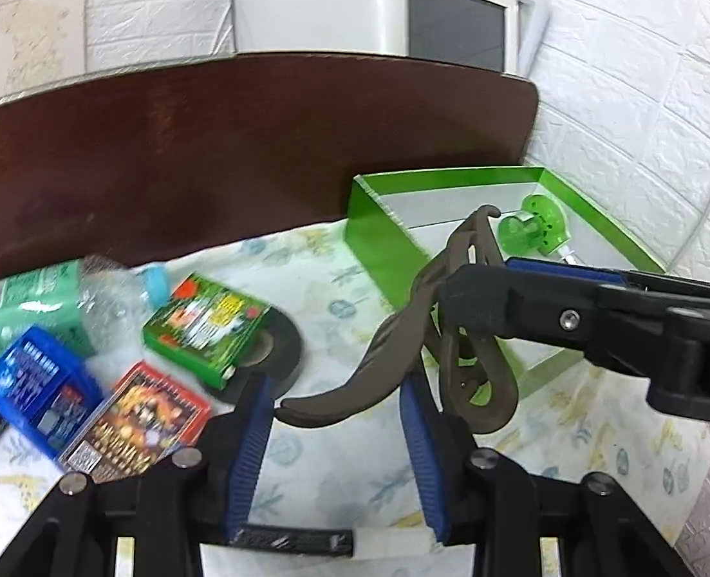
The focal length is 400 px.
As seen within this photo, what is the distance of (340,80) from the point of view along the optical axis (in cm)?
25.5

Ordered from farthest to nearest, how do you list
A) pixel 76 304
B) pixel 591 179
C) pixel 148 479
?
pixel 591 179 → pixel 76 304 → pixel 148 479

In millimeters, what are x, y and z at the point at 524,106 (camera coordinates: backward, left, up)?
(-378, -190, 202)

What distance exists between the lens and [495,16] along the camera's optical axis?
1.129ft

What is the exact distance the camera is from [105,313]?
0.215 m

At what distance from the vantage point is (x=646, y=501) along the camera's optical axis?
0.202m

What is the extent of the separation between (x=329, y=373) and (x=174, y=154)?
0.175 m

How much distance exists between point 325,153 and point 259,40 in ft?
1.093

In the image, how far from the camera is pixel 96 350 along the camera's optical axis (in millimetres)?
216

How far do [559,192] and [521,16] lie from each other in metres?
0.225

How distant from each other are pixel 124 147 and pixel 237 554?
0.240 m

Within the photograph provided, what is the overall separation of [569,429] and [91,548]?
29.0cm

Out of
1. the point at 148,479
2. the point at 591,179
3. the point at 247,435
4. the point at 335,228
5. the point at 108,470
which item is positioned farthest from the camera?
the point at 591,179

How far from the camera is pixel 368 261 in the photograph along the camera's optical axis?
1.060 ft

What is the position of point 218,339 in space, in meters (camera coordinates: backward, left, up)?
(-0.212, 0.076, -0.029)

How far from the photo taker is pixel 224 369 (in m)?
0.200

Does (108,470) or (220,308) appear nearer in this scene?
(108,470)

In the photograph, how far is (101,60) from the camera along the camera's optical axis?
0.498 metres

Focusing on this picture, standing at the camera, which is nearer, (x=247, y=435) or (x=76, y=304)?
(x=247, y=435)

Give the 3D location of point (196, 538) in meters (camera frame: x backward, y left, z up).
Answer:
(-0.058, 0.029, -0.047)

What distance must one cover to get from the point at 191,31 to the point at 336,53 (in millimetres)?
525

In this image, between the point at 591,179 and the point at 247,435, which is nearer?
the point at 247,435

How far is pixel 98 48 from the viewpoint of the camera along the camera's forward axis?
47.9cm
